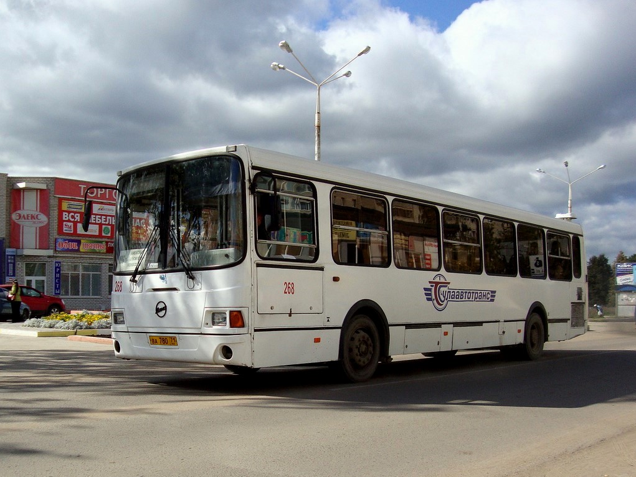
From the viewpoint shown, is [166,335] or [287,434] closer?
[287,434]

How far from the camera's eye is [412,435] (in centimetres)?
655

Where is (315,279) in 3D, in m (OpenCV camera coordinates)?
(-0.03, 0.56, 9.06)

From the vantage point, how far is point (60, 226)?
43.0m

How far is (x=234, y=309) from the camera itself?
8.06 m

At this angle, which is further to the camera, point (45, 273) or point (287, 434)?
point (45, 273)

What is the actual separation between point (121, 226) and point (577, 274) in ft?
38.2

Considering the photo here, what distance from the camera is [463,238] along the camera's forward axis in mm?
12421

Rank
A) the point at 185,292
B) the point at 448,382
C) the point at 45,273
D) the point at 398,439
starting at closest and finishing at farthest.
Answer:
the point at 398,439
the point at 185,292
the point at 448,382
the point at 45,273

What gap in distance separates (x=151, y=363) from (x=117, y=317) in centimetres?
408

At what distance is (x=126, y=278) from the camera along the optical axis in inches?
367

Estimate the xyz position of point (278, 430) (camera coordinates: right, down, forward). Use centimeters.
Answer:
(-38, 188, 659)

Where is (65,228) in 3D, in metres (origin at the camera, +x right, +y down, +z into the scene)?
(-16.25, -0.62, 43.23)

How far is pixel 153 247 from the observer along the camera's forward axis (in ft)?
29.7

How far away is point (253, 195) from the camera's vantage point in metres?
8.31

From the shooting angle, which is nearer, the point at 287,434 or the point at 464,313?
the point at 287,434

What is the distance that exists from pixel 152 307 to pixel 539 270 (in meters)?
9.36

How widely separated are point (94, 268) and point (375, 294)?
3798cm

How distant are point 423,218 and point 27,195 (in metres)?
36.7

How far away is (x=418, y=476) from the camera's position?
5.16 meters

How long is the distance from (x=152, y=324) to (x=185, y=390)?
1.09m

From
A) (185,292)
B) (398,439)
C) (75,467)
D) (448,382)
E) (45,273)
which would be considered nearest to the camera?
(75,467)

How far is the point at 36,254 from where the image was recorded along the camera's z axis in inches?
1635
